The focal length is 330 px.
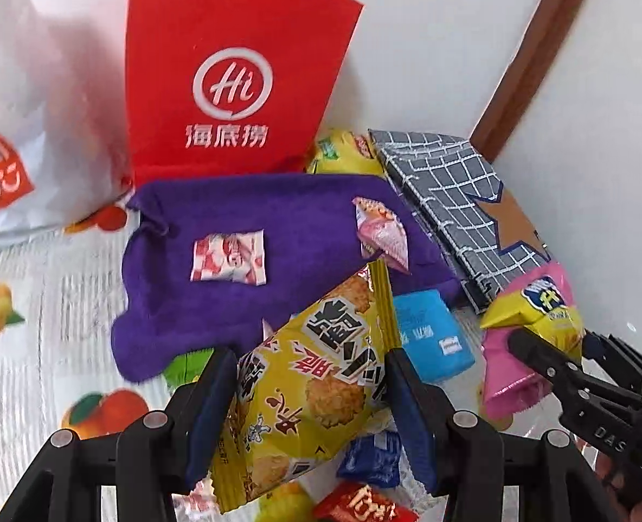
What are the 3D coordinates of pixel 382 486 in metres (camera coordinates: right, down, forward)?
(0.050, 0.176, 0.214)

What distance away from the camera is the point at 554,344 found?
0.16m

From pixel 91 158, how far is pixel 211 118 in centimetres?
14.3

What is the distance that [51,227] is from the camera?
29.1 centimetres

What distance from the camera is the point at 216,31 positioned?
250 mm

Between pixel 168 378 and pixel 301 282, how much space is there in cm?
16.9

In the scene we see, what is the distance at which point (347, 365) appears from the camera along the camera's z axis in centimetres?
9.9

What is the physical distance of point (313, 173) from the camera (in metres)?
0.44

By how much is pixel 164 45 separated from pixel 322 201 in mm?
283

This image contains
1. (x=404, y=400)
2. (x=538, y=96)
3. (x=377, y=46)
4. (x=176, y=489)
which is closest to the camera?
(x=176, y=489)

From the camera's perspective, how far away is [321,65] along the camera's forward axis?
12.50 inches

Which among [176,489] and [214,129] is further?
[214,129]

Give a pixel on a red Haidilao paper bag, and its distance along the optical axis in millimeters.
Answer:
(228,78), 297 millimeters

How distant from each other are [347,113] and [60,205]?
0.45 m

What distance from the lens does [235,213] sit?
1.290ft

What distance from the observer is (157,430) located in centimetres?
6.5

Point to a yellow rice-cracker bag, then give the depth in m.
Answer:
(309,381), 0.096 m

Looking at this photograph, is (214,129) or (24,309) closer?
(24,309)

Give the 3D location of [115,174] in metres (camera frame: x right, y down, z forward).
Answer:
(-0.252, -0.109, 0.345)
